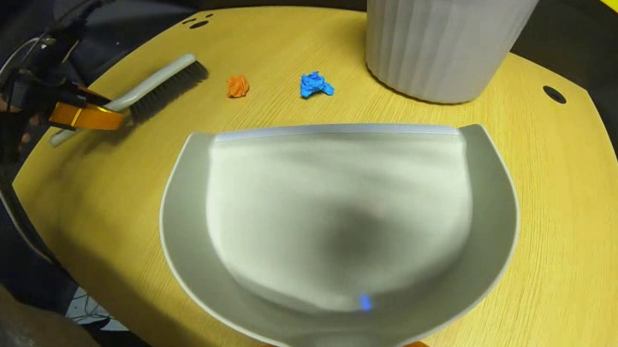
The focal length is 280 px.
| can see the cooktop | No |
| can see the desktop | Yes |
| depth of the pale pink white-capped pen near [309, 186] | Not in view |
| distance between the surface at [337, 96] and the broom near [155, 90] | 0.26 metres |
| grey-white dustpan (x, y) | [343, 220] |
